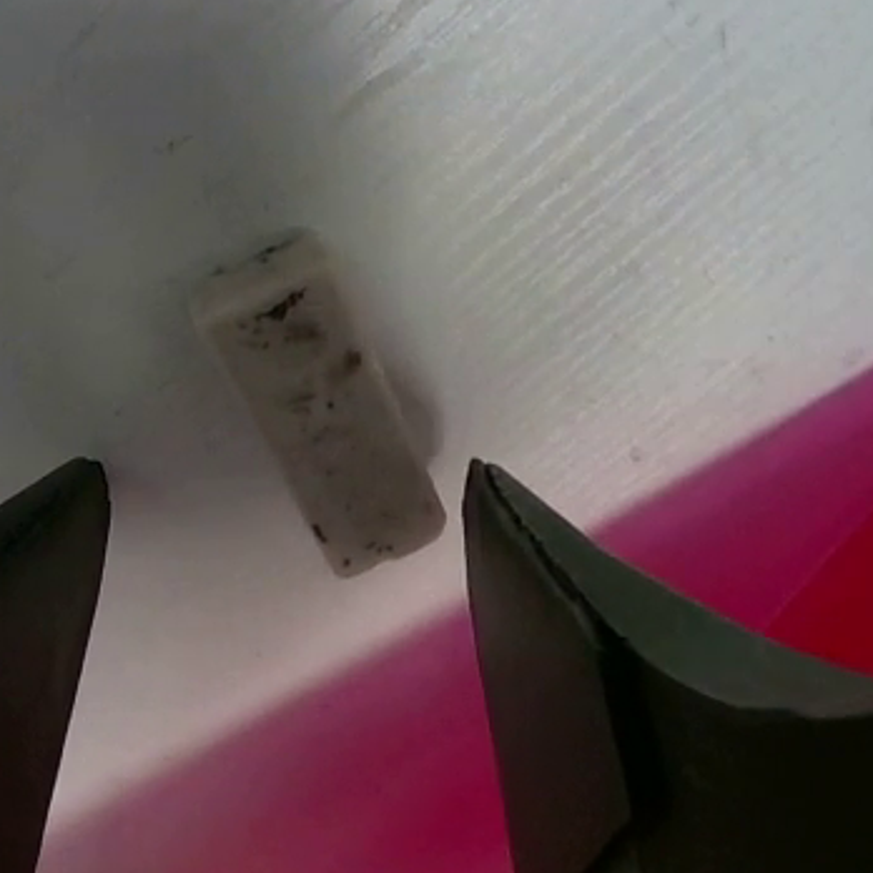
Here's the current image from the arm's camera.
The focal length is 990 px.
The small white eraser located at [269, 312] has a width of 2 centimetres.
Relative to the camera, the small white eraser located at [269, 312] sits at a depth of 13 centimetres.
